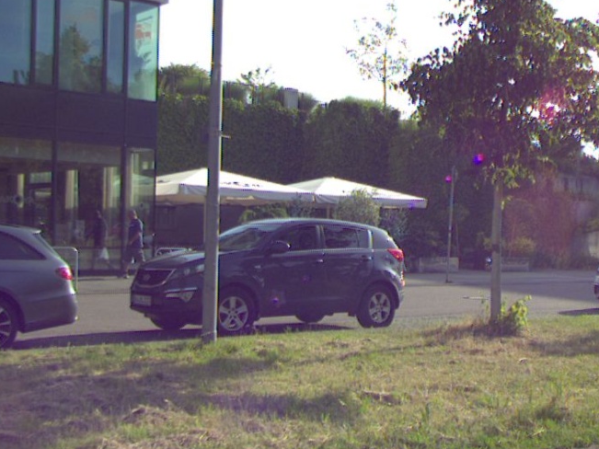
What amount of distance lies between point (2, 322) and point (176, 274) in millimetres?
2591

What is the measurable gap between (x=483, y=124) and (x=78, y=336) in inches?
235

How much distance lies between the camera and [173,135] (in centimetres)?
3767

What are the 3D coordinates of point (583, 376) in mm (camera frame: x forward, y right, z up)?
(9348, 2954, -1519)

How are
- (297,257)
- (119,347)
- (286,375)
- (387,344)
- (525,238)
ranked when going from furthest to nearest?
(525,238)
(297,257)
(387,344)
(119,347)
(286,375)

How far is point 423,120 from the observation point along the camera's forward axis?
40.5 feet

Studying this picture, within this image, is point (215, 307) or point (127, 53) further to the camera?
point (127, 53)

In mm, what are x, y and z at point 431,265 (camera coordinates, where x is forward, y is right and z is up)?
(30992, 4546, -1349)

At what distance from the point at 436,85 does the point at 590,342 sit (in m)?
3.88

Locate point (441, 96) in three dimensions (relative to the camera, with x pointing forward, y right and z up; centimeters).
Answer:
(1194, 187, 161)

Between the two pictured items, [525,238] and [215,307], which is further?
[525,238]

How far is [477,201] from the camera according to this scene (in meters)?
41.1

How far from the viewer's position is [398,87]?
12.2m

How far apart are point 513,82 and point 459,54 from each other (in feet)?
2.53

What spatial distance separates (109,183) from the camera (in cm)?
2612

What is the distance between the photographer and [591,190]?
4355 centimetres

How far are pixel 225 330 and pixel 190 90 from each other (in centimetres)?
2813

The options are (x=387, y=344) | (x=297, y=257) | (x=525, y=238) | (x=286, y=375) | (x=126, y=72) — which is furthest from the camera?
(x=525, y=238)

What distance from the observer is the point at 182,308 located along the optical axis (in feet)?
39.2

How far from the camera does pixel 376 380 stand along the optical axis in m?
8.61

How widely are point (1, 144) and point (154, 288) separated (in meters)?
11.7

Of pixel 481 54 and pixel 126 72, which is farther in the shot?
pixel 126 72

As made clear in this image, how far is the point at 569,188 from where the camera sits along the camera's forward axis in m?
40.4
